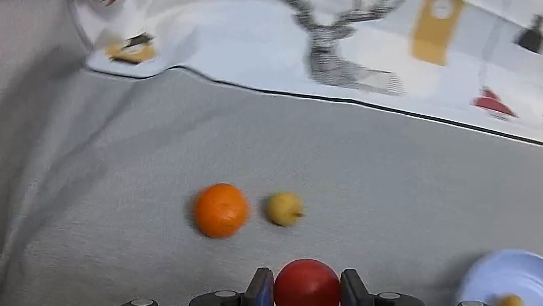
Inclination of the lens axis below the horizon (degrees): 49
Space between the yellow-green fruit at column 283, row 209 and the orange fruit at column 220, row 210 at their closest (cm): 1.9
